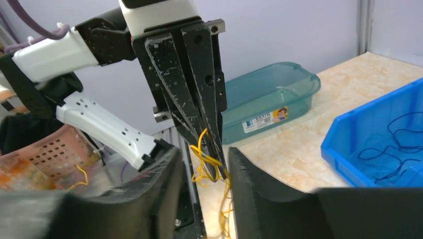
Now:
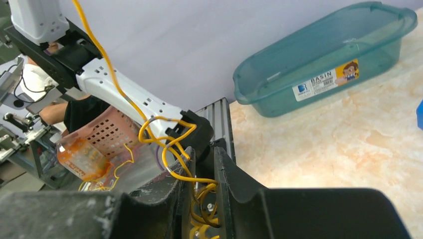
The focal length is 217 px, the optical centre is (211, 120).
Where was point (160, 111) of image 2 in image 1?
[137, 139]
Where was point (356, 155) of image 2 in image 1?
[286, 175]
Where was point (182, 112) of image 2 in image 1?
[155, 140]
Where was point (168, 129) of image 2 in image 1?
[144, 155]
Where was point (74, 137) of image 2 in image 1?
[13, 158]
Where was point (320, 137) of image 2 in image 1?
[262, 162]
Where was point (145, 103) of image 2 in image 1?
[124, 133]
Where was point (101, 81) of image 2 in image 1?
[82, 113]
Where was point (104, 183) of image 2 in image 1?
hidden
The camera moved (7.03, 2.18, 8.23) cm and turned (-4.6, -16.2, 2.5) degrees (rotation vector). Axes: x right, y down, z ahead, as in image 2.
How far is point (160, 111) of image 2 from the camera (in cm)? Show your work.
In image 1: (137, 139)
Lens distortion: small
Without the rotation = (137, 139) rotated by (4.6, 16.2, -2.5) degrees = (202, 123)
Disparity in x = 202 - 160 = 42 px
Pixels from centre = 202 - 211 = -9 px
Depth = (focal length · move right - pixels from centre · move ahead) / disparity = (217 · 7.03 - (-9) · 8.23) / 42 = (1525.51 - (-74.07)) / 42 = 1599.58 / 42 = 38.1 cm
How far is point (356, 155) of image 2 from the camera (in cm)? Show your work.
In image 1: (286, 175)
Lens distortion: small
Without the rotation = (286, 175) rotated by (4.6, 16.2, -2.5) degrees = (365, 159)
Disparity in x = 365 - 356 = 9 px, too small to triangulate
Depth ≈ 33.4 cm
